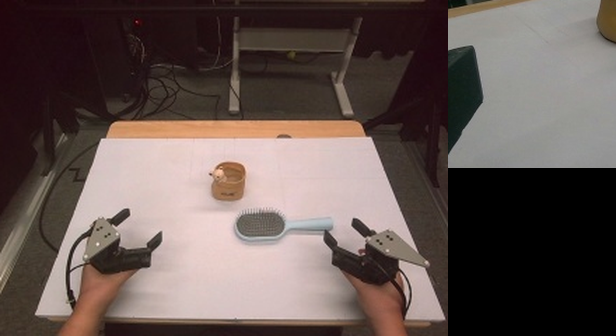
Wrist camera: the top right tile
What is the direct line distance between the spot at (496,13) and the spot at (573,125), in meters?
0.267 m
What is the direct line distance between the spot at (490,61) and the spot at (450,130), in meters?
0.201 m
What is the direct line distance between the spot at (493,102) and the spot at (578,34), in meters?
0.152 m
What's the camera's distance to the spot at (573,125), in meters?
0.186 m
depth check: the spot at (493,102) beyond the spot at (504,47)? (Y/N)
N
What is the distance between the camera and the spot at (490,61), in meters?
0.276 m
